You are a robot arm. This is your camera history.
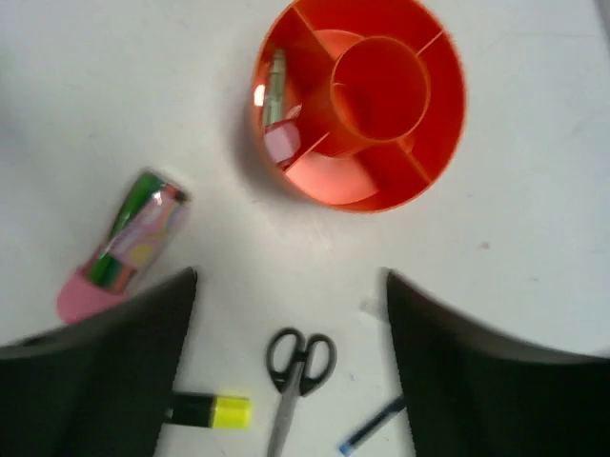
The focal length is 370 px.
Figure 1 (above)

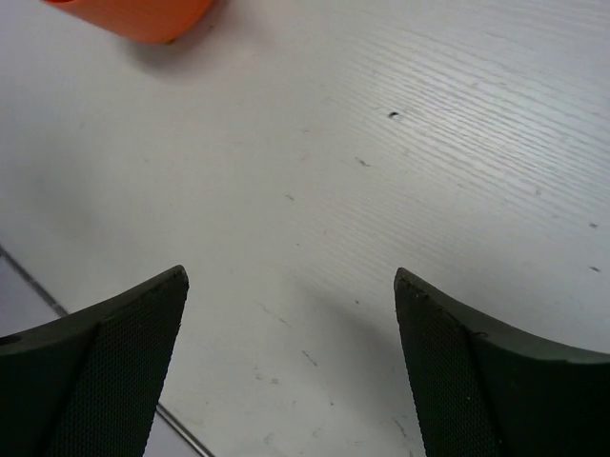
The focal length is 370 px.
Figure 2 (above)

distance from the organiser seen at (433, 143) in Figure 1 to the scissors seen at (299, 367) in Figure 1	0.23 m.
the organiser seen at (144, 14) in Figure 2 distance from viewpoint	0.27 m.
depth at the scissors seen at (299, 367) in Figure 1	0.35 m.
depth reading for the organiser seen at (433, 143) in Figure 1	0.27 m.
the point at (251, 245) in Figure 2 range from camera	0.31 m.
